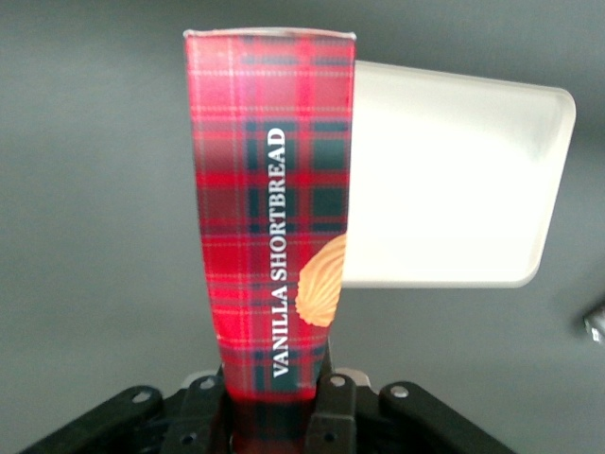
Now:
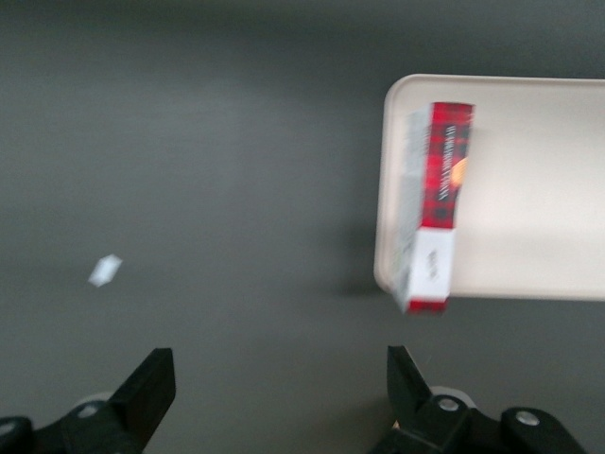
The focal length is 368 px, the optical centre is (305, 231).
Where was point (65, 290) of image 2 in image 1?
out of view
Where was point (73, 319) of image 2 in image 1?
out of view
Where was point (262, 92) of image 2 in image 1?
[152, 62]
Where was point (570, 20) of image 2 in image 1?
[465, 22]
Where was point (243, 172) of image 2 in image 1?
[131, 153]
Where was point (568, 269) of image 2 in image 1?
[457, 257]
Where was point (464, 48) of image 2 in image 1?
[371, 37]
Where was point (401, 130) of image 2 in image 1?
hidden
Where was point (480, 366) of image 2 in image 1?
[379, 349]
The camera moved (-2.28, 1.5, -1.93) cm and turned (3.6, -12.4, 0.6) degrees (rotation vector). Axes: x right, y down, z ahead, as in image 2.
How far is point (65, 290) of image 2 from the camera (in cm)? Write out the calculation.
Same point in image 1: out of view, so can't triangulate
Depth ≈ 47.9 cm
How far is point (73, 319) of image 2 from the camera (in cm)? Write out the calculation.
Same point in image 1: out of view, so can't triangulate
Depth ≈ 48.7 cm
